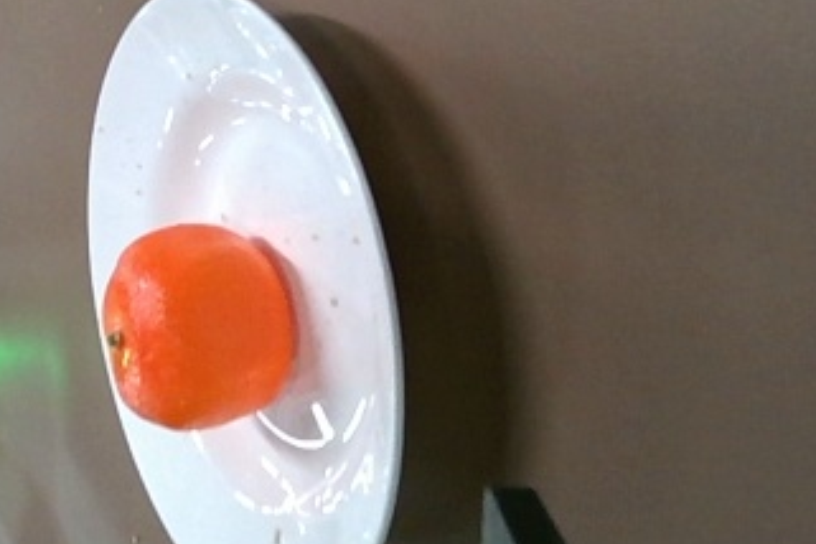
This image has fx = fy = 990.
Input: What is the distance between the camera and the orange at column 197, row 296? Use a full sentence.
Output: The depth at the orange at column 197, row 296 is 332 mm.
Input: Is the plate at column 219, row 130 beyond where the jaws end up after a 98 mm advance along their pointing direction? Answer yes or no.
Output: yes
Input: Is the orange at column 197, row 296 to the gripper's left or to its right? Use a full sentence.
Output: The lateral correction needed for the orange at column 197, row 296 is to the left.
Input: How far should the fingers shift up or down, in the wrist frame, to be in line with the plate at column 219, row 130? Use a full sentence.
Output: In tool coordinates, the vertical delta from the gripper's pointing axis to the plate at column 219, row 130 is 41 mm up.
